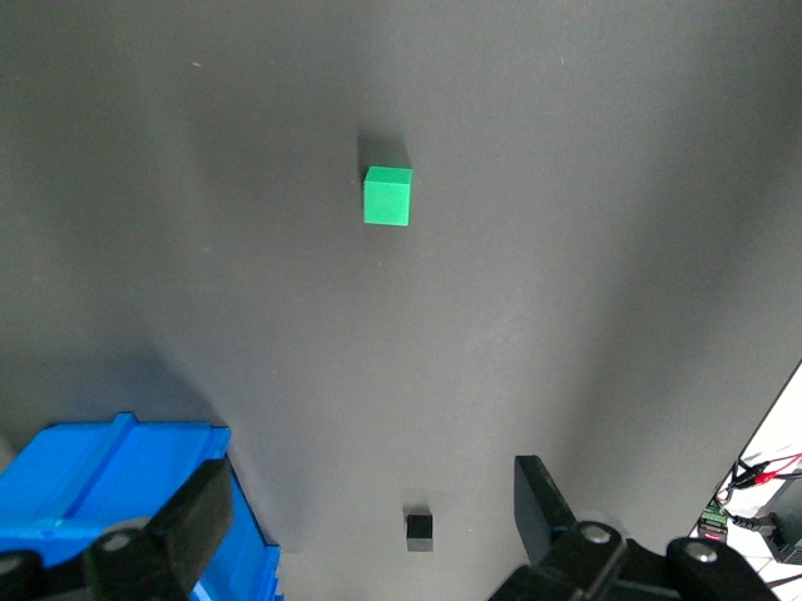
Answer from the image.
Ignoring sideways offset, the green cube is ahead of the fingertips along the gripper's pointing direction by 21.9 centimeters.
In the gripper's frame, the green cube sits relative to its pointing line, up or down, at 13.6 centimeters up.
